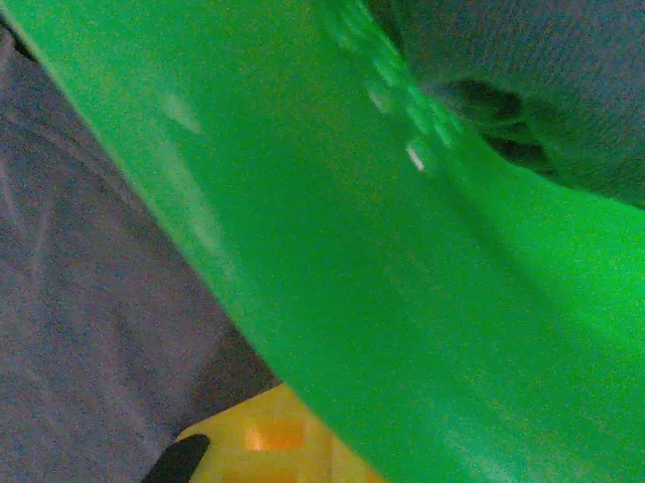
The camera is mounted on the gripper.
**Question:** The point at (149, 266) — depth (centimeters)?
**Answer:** 14.7 centimeters.

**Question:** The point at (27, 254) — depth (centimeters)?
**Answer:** 15.8 centimeters.

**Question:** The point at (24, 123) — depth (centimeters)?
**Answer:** 14.5 centimeters.

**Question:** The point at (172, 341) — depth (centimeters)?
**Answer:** 15.2 centimeters.

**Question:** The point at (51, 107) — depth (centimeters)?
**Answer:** 14.1 centimeters.

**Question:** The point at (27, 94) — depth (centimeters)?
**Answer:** 14.2 centimeters.

